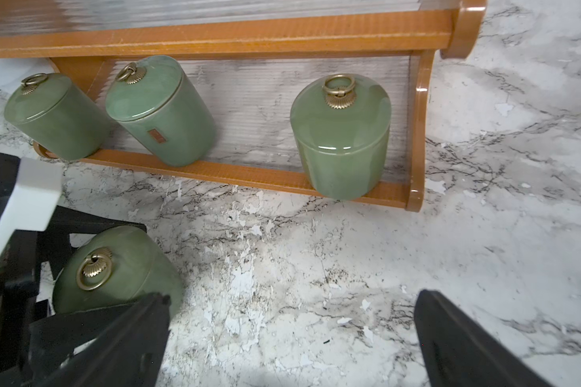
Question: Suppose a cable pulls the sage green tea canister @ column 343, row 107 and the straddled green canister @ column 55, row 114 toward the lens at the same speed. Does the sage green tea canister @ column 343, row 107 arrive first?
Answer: Yes

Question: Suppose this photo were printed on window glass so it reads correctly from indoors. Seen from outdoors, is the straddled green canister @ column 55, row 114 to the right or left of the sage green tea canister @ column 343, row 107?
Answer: Right

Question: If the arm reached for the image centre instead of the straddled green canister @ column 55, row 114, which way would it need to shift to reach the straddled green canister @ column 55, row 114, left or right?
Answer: Left

